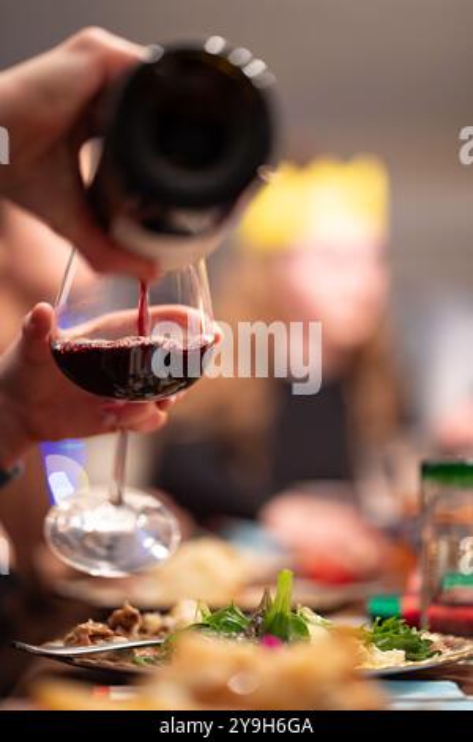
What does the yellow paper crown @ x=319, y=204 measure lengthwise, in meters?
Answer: about 0.189 meters
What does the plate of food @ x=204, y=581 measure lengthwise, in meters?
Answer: about 0.237 meters
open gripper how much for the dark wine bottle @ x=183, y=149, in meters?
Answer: about 0.074 meters
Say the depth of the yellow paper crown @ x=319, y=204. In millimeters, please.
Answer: about 2543 millimeters
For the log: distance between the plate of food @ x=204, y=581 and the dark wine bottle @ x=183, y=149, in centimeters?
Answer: about 77.3 centimeters
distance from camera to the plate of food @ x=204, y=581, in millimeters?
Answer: about 1650 millimeters
